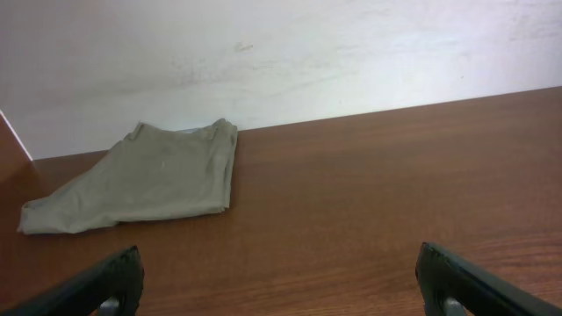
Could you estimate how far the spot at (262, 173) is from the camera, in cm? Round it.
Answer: Looks like 47cm.
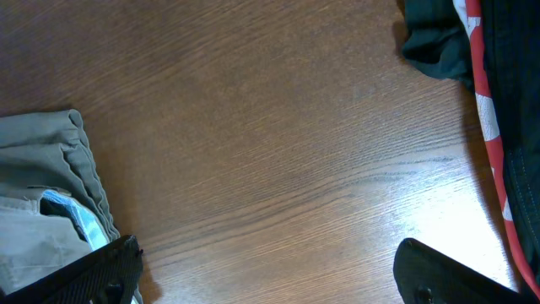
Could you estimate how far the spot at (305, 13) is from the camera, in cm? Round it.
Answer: Looks like 24cm.
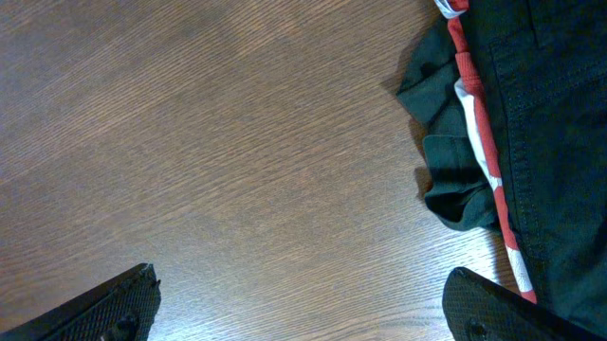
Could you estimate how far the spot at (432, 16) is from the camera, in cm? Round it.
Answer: Looks like 23cm.
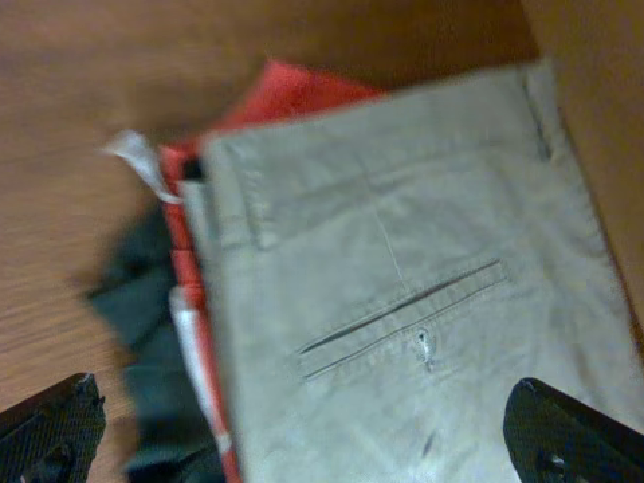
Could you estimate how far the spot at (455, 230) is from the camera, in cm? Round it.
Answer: Looks like 25cm.
